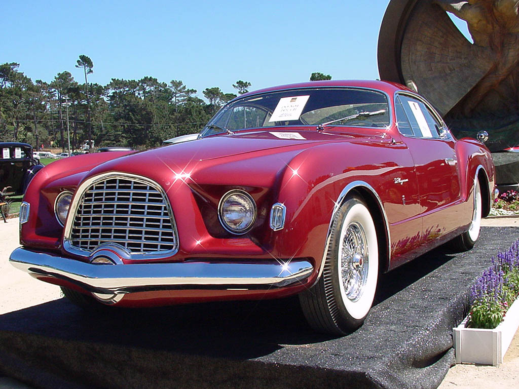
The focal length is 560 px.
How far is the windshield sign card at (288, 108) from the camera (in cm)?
402.3
